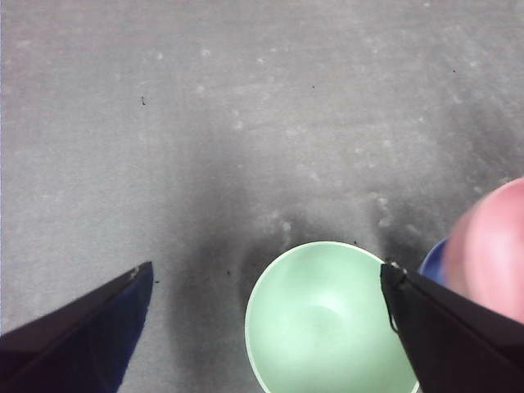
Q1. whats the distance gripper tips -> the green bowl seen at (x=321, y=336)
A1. Around 26.4 cm, I'd say.

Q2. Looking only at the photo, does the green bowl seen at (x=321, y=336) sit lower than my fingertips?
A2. Yes.

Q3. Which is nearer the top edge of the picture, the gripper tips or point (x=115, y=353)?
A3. The gripper tips are closer to the top edge than point (x=115, y=353).

